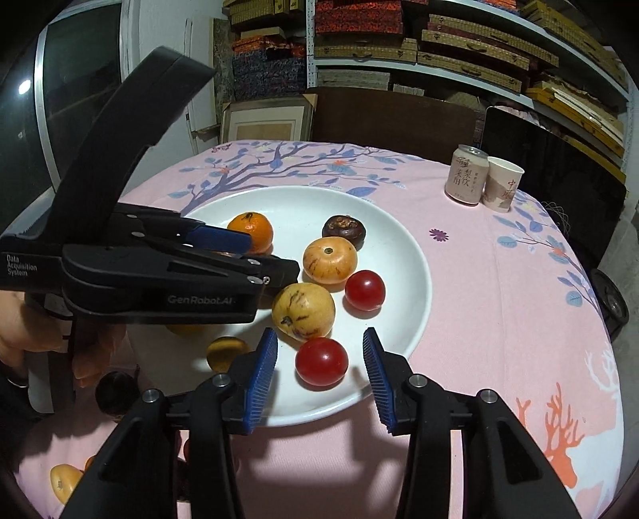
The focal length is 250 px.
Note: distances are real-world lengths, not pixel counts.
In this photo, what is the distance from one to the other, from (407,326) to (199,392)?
0.431 feet

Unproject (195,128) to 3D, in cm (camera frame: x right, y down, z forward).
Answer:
(-79.4, -90.3, 120.5)

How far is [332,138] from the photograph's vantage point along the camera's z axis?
1177 mm

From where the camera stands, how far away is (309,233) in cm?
26.2

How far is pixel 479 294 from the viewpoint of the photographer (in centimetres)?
20.7

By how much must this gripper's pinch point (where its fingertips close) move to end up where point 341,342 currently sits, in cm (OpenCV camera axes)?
(1.3, 1.3, 3.9)

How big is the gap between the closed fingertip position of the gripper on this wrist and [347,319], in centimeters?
5.8

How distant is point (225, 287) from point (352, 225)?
0.548 feet

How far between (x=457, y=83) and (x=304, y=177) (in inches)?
43.26

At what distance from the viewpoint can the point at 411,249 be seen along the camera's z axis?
20.5cm

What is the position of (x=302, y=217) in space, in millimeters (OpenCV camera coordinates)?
(-22, -63, 277)

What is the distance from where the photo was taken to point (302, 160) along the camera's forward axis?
46.0cm

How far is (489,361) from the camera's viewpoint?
0.15m

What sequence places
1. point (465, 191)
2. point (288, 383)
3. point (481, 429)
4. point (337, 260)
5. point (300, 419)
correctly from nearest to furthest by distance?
point (481, 429) < point (300, 419) < point (288, 383) < point (337, 260) < point (465, 191)

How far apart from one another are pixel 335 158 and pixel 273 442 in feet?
1.57

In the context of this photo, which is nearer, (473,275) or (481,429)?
(481,429)

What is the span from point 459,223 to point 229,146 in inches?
23.16

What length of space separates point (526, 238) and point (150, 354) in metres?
0.47

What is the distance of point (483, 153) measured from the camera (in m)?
0.30

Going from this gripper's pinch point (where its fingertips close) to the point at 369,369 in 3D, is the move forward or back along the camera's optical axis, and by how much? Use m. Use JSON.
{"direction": "back", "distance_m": 0.026}

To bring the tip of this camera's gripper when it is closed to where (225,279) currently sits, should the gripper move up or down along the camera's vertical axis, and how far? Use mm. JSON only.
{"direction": "up", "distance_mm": 34}

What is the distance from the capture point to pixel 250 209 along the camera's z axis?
10.87 inches

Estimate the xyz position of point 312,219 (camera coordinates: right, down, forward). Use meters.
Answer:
(-0.010, -0.060, 0.275)

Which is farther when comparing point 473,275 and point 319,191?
point 319,191

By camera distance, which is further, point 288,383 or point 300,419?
point 288,383

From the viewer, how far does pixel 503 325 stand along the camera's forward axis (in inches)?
6.93

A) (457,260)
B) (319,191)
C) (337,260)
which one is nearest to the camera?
(337,260)
